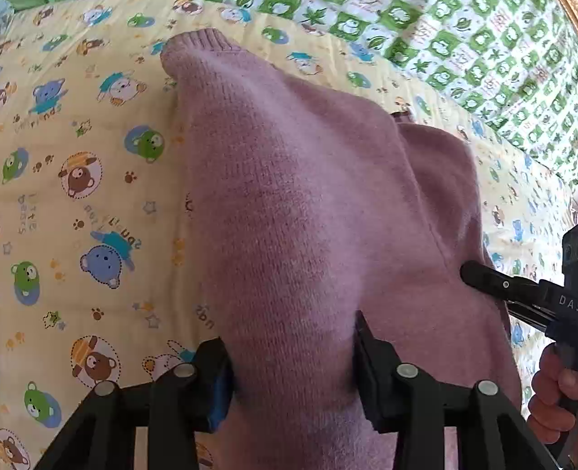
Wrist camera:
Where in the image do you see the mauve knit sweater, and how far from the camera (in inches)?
[301, 222], 3.8 inches
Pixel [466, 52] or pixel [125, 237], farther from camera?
pixel [466, 52]
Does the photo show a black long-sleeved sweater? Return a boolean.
false
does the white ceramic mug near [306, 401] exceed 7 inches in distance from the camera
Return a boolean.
can't see any white ceramic mug
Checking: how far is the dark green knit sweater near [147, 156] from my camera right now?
dark green knit sweater not visible
